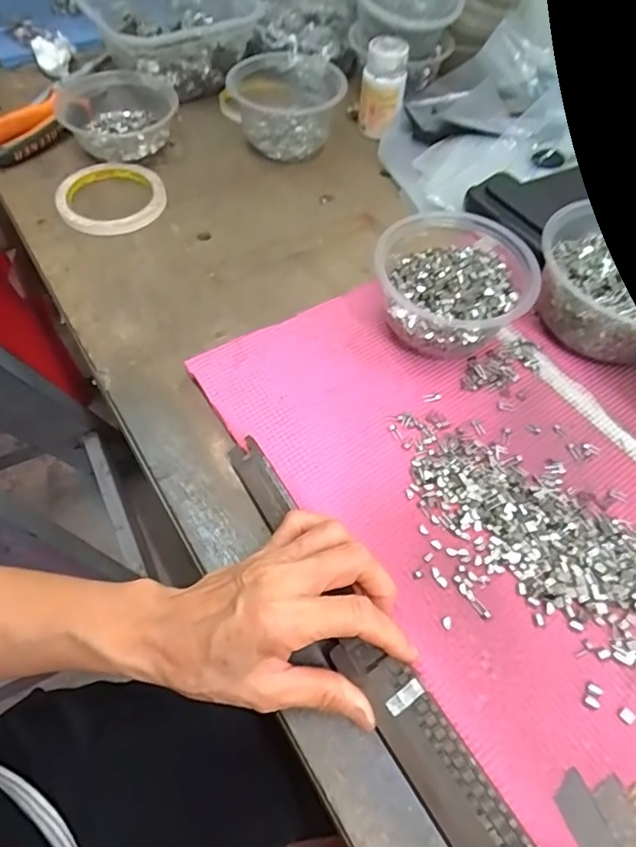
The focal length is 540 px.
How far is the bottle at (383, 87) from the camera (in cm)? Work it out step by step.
Edge pixels: (391, 35), (376, 140)
Physical size ≈ 11.0 cm
Size in pixels = √((391 - 376)² + (140 - 35)²) = 106 px
Depth = focal length · physical size / size in pixels = 540 · 11.0 / 106 = 56.0 cm
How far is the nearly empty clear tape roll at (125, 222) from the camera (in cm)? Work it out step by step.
Edge pixels: (54, 199), (166, 199)
Physical size ≈ 10.6 cm
Size in pixels = 166 - 54 = 112 px
Depth = focal length · physical size / size in pixels = 540 · 10.6 / 112 = 51.1 cm
